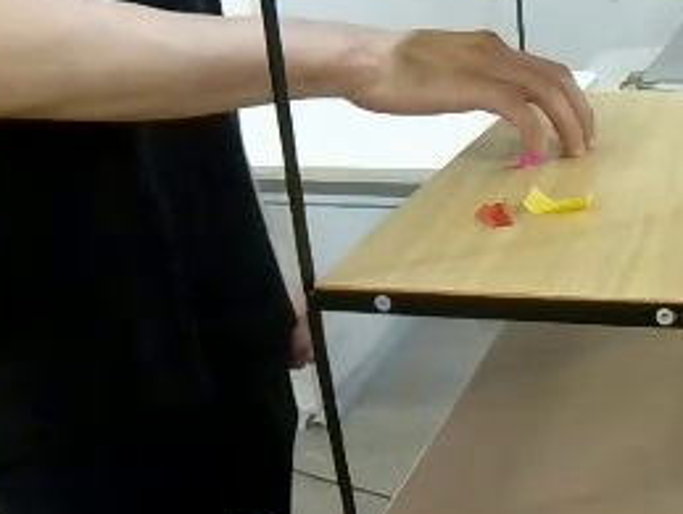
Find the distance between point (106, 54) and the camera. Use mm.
499 mm
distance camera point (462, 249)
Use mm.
457 mm
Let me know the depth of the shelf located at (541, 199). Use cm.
50.7 cm
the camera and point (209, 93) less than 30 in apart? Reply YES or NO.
YES
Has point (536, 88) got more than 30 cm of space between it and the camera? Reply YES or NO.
YES
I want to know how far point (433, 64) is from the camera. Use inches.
21.4 in
